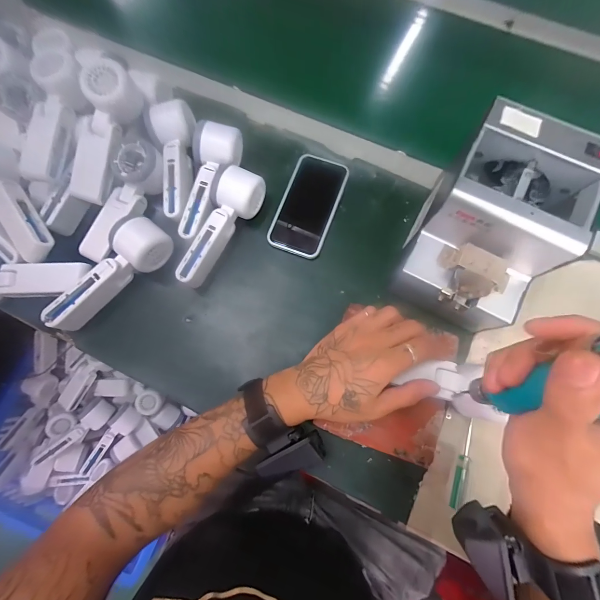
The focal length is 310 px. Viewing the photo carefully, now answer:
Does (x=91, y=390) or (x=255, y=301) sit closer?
(x=255, y=301)

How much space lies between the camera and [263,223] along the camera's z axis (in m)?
0.413

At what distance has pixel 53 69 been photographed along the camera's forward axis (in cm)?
36.4

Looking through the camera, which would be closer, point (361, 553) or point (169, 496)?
point (169, 496)

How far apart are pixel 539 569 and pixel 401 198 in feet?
1.279

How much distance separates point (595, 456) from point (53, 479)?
88.0cm

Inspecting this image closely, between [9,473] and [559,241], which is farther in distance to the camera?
[9,473]

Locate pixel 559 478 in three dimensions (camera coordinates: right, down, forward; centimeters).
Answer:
(15.2, 10.4, 17.9)

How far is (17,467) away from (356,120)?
4.537 feet

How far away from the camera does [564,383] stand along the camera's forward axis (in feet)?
0.505

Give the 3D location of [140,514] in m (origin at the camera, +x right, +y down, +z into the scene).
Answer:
(-0.145, 0.194, 0.277)

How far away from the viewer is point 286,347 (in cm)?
39.5

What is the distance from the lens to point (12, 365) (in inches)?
24.38

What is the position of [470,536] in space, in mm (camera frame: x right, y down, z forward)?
(124, 172, 223)

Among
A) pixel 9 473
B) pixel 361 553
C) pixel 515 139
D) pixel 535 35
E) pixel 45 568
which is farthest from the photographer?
pixel 9 473

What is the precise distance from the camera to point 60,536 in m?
0.254

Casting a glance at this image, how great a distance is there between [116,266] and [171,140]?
17.7 cm

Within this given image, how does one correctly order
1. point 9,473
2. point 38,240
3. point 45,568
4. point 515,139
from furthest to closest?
1. point 9,473
2. point 38,240
3. point 515,139
4. point 45,568

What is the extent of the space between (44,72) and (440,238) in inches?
19.47

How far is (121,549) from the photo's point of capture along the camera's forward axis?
0.270 m

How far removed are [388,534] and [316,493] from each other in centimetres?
12.0

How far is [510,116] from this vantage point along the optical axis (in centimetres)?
28.6

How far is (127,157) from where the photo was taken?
37.5 centimetres
